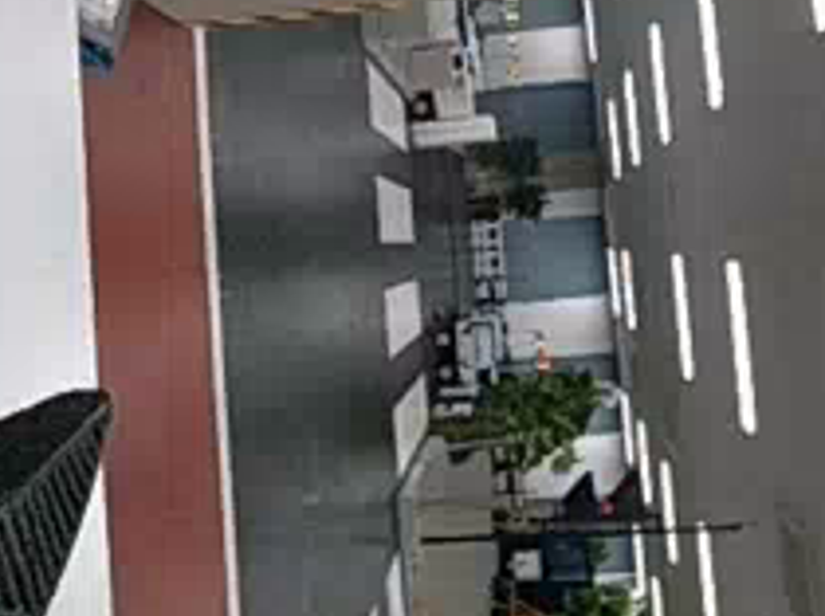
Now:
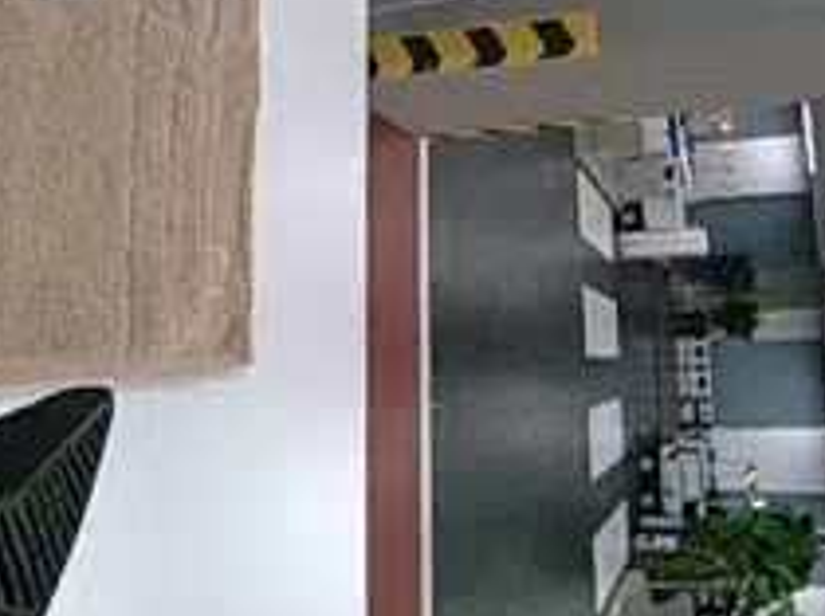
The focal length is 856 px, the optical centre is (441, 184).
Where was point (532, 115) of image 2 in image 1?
[305, 2]
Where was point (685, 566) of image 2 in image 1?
[480, 427]
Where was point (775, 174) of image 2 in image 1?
[559, 63]
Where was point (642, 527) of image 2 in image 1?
[440, 397]
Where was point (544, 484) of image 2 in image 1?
[341, 364]
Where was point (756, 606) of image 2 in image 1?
[542, 454]
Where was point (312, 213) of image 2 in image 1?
[12, 73]
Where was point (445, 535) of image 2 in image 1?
[242, 416]
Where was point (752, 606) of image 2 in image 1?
[539, 455]
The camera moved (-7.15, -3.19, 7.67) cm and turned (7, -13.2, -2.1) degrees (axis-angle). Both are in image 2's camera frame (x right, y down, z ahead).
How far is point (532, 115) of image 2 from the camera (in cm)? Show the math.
Match in image 1: (305, 2)
Lens distortion: small
With the camera's turn undone = (305, 2) rotated by (-7, 13.2, 2.1) degrees = (509, 109)
Parallax in x = 509 − 532 = -23 px
Pixels from centre = 509 − 441 = 68 px
Depth = (focal length × move right − pixels from centre × move ahead) ÷ parallax = (856 × (-7.15) − 68 × 7.67) ÷ (-23) = (-6120.4 − 521.56) ÷ (-23) = -6641.96 ÷ (-23) = 288.8 cm
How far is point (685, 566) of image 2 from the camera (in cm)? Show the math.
Match in image 1: (480, 427)
Lens distortion: small
With the camera's turn undone = (480, 427) rotated by (-7, 13.2, 2.1) degrees = (678, 562)
Parallax in x = 678 − 685 = -7 px, too small to triangulate
Estimated depth ≈ 812.5 cm
